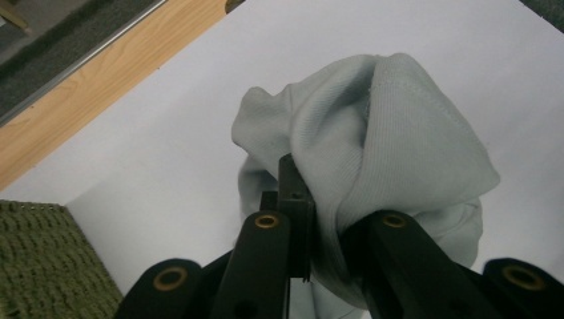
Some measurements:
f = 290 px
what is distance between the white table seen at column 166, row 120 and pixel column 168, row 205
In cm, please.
10.6 cm

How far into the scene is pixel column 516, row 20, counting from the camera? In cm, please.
34.5 cm

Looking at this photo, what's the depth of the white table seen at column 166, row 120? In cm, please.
36.1 cm

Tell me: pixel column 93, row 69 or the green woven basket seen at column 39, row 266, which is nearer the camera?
the green woven basket seen at column 39, row 266

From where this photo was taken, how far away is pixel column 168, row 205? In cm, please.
34.0 cm

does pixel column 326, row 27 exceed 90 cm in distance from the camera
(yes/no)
no

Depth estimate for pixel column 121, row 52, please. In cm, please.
41.0 cm

